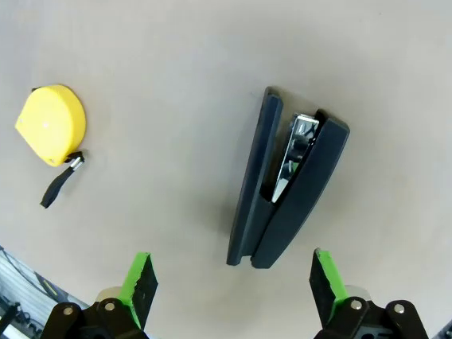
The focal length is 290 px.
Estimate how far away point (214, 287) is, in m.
0.246
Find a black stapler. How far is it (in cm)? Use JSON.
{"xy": [274, 206], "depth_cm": 17.7}
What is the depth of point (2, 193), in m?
0.253
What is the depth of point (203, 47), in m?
0.175
